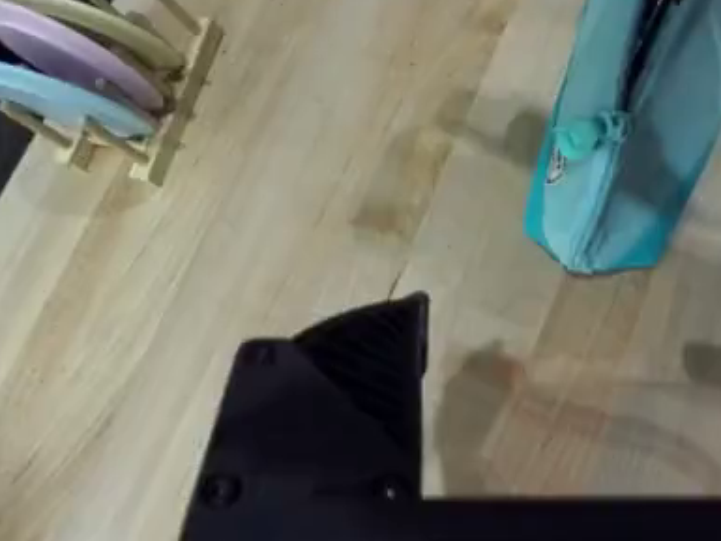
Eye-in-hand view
Query: Given the point at x=324, y=38 and the point at x=470, y=208, return the one closer to the camera.
Result: the point at x=470, y=208
Query: Is it the point at x=40, y=219 or the point at x=500, y=277 that's farther from the camera?
Result: the point at x=40, y=219
Query: Determine whether the point at x=197, y=53 or the point at x=279, y=315 is closer to the camera.
Result: the point at x=279, y=315
Query: Say the depth of the point at x=75, y=190.
Result: 20.1 inches
Query: Roughly how far is the point at x=324, y=38 from the point at x=197, y=53 in the actual scene?
Result: 3.6 inches
Query: distance the point at x=279, y=315 and the point at x=40, y=219
Result: 8.3 inches
